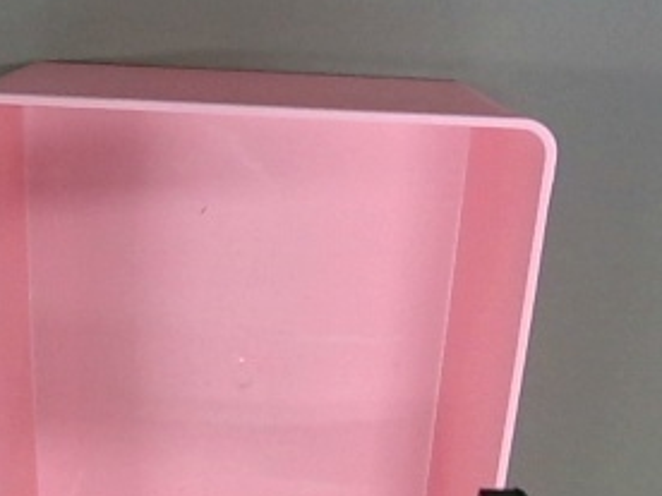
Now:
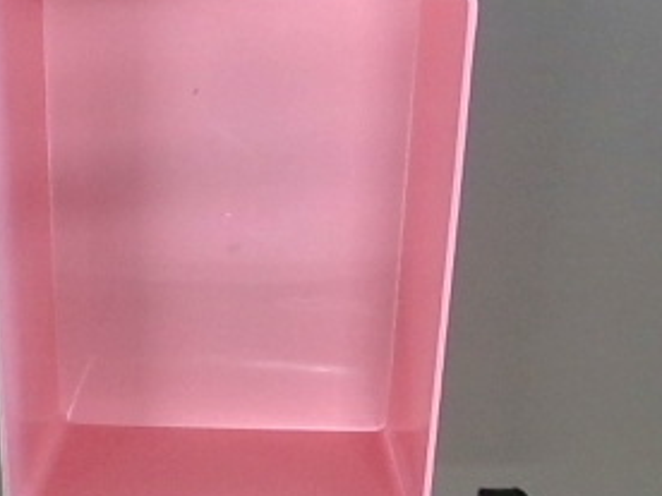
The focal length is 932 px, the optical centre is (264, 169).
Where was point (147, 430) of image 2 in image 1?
out of view
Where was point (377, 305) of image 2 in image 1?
[410, 449]
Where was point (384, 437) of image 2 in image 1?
out of view
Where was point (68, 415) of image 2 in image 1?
out of view
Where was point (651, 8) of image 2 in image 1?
out of view
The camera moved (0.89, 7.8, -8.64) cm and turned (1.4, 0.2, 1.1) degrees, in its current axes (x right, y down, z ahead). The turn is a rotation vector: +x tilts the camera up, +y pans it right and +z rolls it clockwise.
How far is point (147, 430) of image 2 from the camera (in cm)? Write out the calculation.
Match in image 1: out of view, so can't triangulate
Depth by eye ≈ 61.9 cm
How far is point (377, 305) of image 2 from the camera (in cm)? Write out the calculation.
Match in image 1: (410, 449)
Lens distortion: small
Corrected for the turn = (410, 449) rotated by (-1.4, -0.2, -1.1) degrees = (413, 471)
Parallax in y = 471 - 305 = 166 px
Pixels from centre = 471 - 169 = 302 px
Depth = (focal length · move down - pixels from centre · move ahead) / parallax = (932 · 7.8 - 302 · (-8.64)) / 166 = (7269.6 - (-2609.28)) / 166 = 9878.88 / 166 = 59.5 cm
